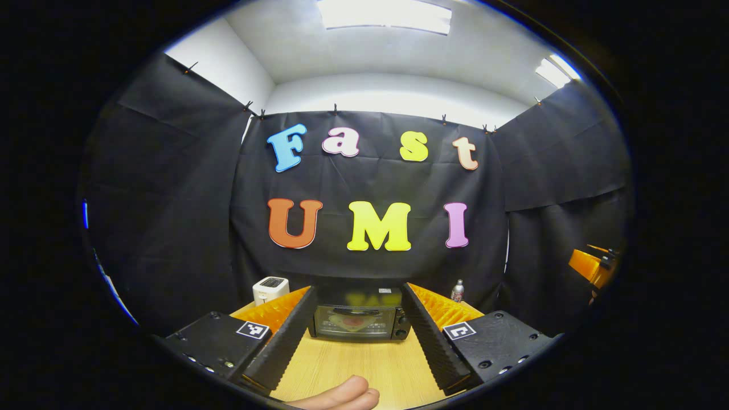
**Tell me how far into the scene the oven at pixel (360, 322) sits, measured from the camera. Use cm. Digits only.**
46.7

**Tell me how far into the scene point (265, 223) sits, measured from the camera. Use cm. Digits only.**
92.1

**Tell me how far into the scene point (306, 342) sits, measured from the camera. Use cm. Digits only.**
43.0

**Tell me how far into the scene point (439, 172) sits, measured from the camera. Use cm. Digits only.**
99.8

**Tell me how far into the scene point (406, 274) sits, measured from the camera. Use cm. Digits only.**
86.9

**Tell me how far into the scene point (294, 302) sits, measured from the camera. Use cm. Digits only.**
10.6

